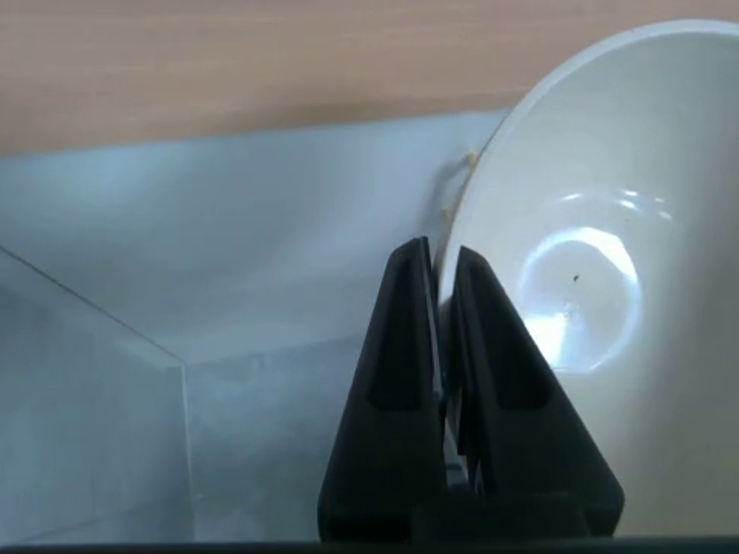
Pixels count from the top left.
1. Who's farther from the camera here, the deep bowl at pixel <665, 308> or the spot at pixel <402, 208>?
the spot at pixel <402, 208>
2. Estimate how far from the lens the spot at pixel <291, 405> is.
86.4 cm
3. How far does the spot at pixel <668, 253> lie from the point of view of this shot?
16.8 cm
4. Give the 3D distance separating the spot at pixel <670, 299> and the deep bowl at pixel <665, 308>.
0.4 cm
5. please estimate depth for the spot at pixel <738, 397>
15.9 cm
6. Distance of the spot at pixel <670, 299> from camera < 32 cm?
yes
